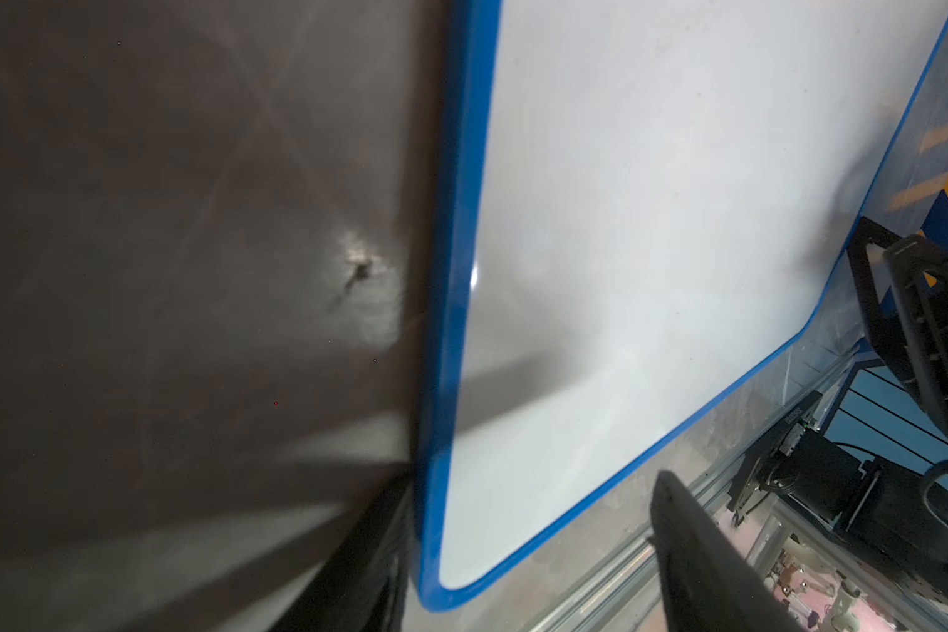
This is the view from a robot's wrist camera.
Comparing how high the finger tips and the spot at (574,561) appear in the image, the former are higher.
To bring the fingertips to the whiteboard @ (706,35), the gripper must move 4 centimeters right, 9 centimeters up and 4 centimeters forward.
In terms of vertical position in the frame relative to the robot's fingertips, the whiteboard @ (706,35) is further up.
